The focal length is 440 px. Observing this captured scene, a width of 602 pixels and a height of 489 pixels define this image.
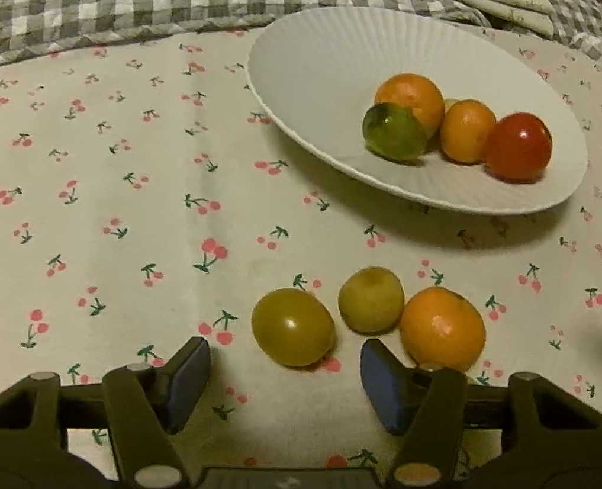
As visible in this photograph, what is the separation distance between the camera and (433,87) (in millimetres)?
234

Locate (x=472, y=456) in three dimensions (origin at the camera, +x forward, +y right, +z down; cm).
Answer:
(14.3, 6.4, 7.9)

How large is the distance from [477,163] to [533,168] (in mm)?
44

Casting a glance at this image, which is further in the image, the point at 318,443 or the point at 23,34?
the point at 23,34

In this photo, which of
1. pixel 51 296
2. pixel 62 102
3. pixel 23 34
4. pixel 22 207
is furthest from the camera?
pixel 23 34

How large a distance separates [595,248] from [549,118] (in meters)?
0.092

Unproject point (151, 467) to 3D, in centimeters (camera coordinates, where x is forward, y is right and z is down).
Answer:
(6.3, -2.4, 3.7)

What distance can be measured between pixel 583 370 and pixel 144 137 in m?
0.268

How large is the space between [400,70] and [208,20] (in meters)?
0.158

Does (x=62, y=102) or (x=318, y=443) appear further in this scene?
(x=62, y=102)

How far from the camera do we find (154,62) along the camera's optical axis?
0.294 m

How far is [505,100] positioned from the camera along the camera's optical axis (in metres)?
0.276

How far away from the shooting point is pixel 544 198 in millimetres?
192

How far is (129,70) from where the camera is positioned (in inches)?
11.23

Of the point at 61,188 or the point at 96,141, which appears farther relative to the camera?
the point at 96,141

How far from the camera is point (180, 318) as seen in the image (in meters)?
0.175

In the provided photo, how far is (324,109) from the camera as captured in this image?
0.249 meters

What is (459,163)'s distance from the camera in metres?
0.247

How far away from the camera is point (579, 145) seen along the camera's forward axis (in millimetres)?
226

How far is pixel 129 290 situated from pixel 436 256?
144 millimetres

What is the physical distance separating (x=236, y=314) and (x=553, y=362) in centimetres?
14.7

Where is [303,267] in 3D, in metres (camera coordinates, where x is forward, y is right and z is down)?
(0.199, 0.001, 0.010)

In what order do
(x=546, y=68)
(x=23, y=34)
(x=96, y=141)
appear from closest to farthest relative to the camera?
1. (x=96, y=141)
2. (x=23, y=34)
3. (x=546, y=68)
